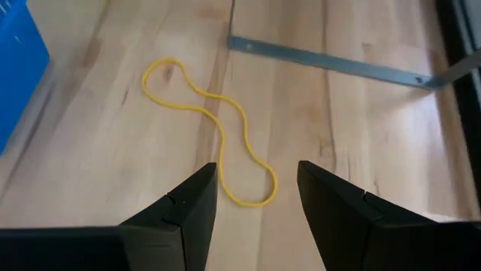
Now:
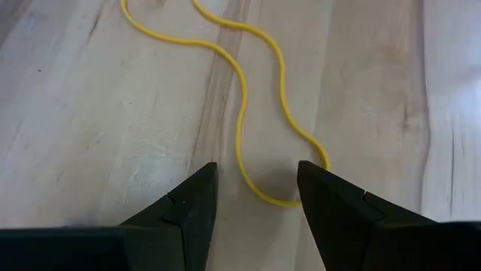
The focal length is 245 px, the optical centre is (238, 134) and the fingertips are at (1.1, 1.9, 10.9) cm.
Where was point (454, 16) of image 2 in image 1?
[346, 85]
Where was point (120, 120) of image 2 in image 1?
[145, 158]
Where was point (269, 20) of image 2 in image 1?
[236, 93]
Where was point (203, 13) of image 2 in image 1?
[194, 89]
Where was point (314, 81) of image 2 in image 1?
[265, 129]
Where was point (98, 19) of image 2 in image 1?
[126, 94]
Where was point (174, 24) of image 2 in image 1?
[176, 96]
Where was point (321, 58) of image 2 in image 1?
[268, 114]
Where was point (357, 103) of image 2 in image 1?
[292, 142]
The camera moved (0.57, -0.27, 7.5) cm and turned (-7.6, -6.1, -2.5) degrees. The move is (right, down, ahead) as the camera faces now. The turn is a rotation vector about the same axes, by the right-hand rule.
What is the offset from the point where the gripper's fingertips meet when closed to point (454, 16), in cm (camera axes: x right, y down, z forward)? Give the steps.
Same point in image 1: (346, 85)
Lens distortion: small
Corrected for the turn = (346, 85) rotated by (7.6, 6.1, 2.5) degrees = (387, 52)
Shift in x = 387 - 454 = -67 px
Pixels from centre = 387 - 238 = 149 px
Depth = (focal length · move right - pixels from centre · move ahead) / shift = (245 · 0.57 - 149 · 7.5) / (-67) = (139.65 - 1117.5) / (-67) = -977.85 / (-67) = 14.6 cm
Right of the camera = (x - centre x) · depth / focal length = (454 - 238) · 14.6 / 245 = 12.9 cm
Down from the camera = (y - centre y) · depth / focal length = (16 - 134) · 14.6 / 245 = -7.0 cm
Offset = (right, down, depth) - fingertips = (12.9, -7.0, 14.6) - (1.1, 1.9, 10.9) = (11.8, -8.9, 3.7) cm
Between the fingers? no
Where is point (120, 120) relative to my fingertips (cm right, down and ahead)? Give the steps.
Same point in image 1: (145, 158)
Lens distortion: small
Corrected for the turn = (145, 158) rotated by (7.6, 6.1, 2.5) degrees = (174, 122)
Shift in x = 174 - 120 = 54 px
Pixels from centre = 174 - 238 = -64 px
Depth = (focal length · move right - pixels from centre · move ahead) / shift = (245 · 0.57 - (-64) · 7.5) / 54 = (139.65 - (-480)) / 54 = 619.65 / 54 = 11.5 cm
Right of the camera = (x - centre x) · depth / focal length = (120 - 238) · 11.5 / 245 = -5.5 cm
Down from the camera = (y - centre y) · depth / focal length = (120 - 134) · 11.5 / 245 = -0.7 cm
Offset = (right, down, depth) - fingertips = (-5.5, -0.7, 11.5) - (1.1, 1.9, 10.9) = (-6.6, -2.6, 0.6) cm
Between the fingers? no
